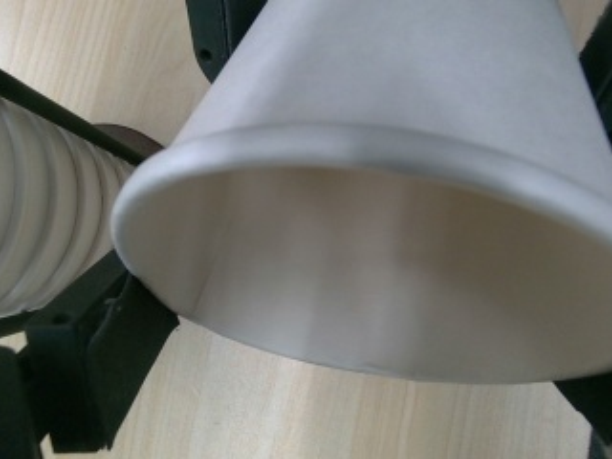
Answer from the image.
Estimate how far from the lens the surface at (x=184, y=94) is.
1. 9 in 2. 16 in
1

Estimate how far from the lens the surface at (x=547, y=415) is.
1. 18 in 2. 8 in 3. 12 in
2

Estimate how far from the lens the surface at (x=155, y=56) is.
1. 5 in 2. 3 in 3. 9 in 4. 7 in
3

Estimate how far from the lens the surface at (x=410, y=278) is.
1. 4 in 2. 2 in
1

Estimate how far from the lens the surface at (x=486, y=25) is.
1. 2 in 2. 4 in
1

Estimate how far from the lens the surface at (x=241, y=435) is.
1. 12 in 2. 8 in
2

